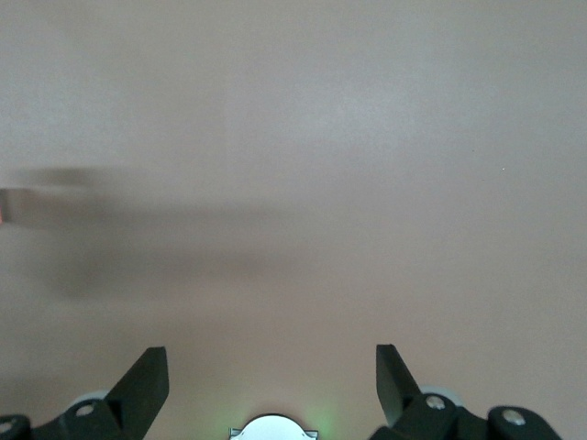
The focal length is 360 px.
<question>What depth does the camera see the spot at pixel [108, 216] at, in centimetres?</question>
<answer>66.7 centimetres</answer>
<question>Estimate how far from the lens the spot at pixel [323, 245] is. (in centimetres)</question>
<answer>67.2 centimetres</answer>
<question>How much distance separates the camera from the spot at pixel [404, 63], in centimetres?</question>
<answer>60.2 centimetres</answer>
